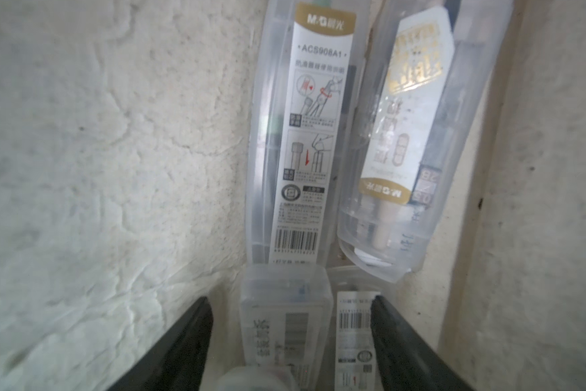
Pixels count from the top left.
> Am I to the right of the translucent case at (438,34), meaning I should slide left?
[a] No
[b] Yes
[a] No
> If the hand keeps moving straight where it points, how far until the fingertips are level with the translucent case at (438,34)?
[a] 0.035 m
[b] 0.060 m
[a] 0.035 m
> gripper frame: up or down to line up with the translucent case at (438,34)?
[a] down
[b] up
[b] up
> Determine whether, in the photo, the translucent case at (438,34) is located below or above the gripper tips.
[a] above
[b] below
[a] above
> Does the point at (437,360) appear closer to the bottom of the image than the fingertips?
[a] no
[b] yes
[b] yes
